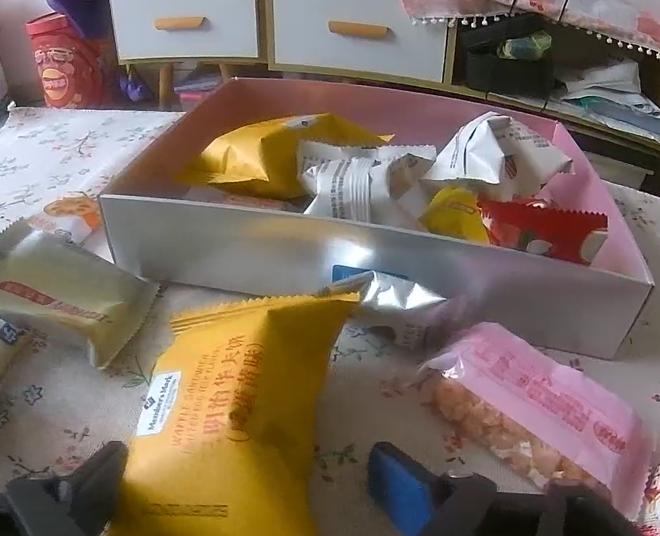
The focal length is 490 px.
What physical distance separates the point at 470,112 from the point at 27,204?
324mm

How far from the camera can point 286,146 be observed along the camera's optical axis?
25.8cm

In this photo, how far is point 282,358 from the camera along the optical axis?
0.436 feet

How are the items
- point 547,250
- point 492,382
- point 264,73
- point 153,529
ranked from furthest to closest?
point 264,73
point 547,250
point 492,382
point 153,529

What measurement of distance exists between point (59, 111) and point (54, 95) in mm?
969

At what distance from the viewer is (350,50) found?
96.4 centimetres

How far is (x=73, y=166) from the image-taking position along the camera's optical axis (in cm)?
34.3

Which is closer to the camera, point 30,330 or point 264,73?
point 30,330

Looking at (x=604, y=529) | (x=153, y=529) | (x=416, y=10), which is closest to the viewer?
(x=604, y=529)

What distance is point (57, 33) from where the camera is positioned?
3.536 ft

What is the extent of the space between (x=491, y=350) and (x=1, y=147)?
451 millimetres

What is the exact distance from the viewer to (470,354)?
0.549ft

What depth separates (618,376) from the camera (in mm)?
198

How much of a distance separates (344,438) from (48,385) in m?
0.124

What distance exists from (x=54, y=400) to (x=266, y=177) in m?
0.142

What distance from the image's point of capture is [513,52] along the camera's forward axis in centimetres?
85.7

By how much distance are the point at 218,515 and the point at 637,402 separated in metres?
0.189

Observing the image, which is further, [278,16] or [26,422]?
[278,16]

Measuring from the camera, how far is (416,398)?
0.595 ft

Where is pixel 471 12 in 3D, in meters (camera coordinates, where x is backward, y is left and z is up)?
(-0.853, -0.292, 0.506)

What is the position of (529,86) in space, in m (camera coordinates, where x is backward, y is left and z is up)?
(-0.909, -0.416, 0.378)

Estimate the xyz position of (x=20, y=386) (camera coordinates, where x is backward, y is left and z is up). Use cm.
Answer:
(-17.5, 13.1, -4.8)

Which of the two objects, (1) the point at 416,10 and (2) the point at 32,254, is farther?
(1) the point at 416,10
